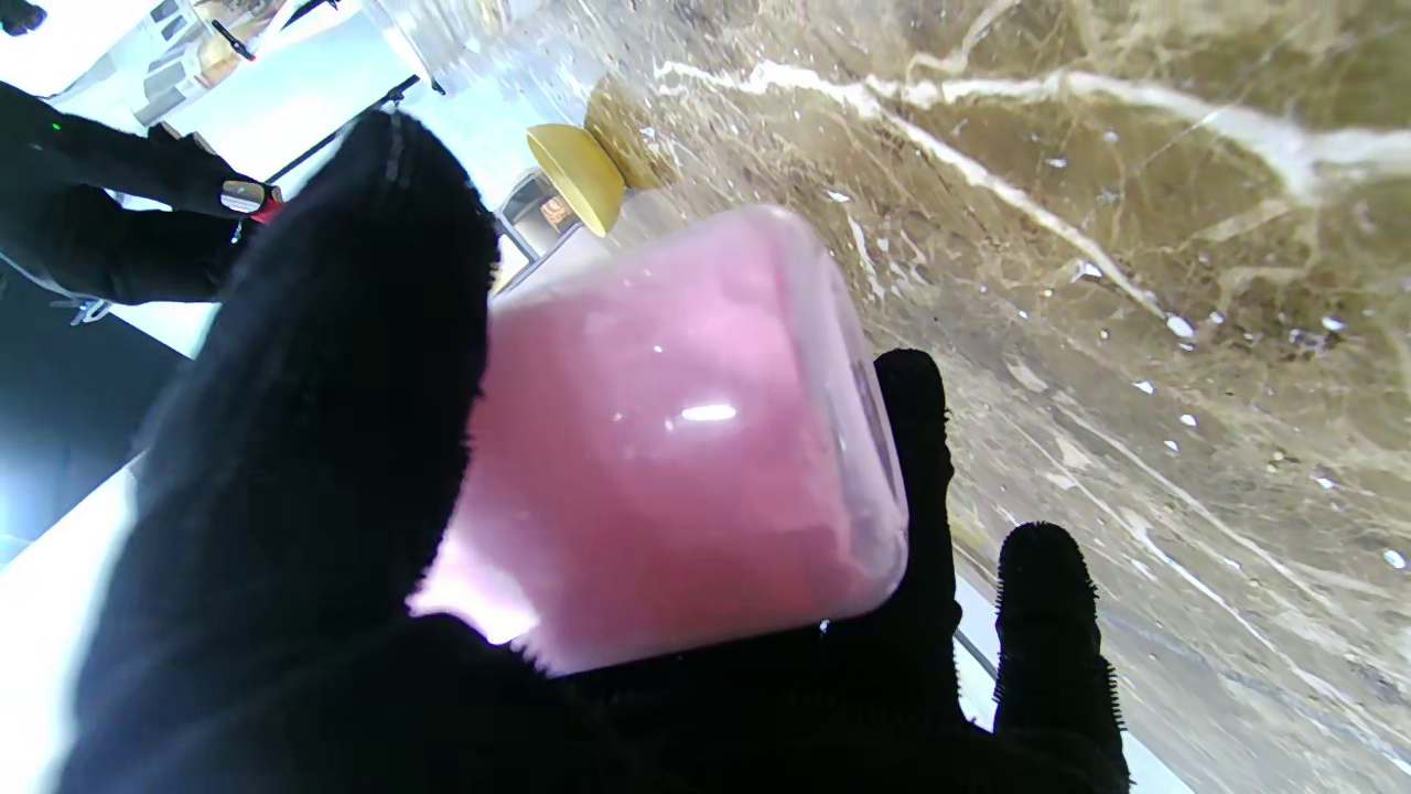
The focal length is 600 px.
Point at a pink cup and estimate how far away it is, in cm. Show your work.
Position in the image: (672, 442)
Endpoints: (599, 263), (679, 651)
Size in pixels = √((679 - 599)² + (651 - 263)²) = 396 px
Physical size ≈ 6.1 cm
Distance from the camera = focal length × physical size / size in pixels = 600 × 6.1 / 396 = 9.2 cm
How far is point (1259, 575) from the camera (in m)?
0.172
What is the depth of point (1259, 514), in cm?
15.5
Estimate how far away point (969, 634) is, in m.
0.558
